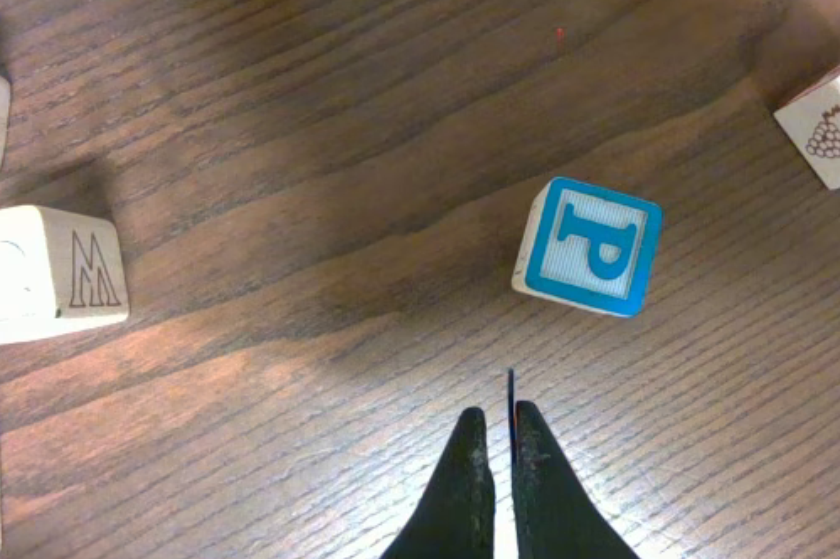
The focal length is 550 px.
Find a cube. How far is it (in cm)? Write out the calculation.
Position in the image: (591, 233)
Endpoints: (573, 306), (604, 188)
Apparent size = sqrt((604 - 573)**2 + (306 - 188)**2) = 122 px
Physical size ~ 3.0 cm
Depth = focal length * physical size / apparent size = 550 * 3.0 / 122 = 13.5 cm
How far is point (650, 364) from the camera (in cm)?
16.5
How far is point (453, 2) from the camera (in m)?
0.171
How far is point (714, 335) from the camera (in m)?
0.167
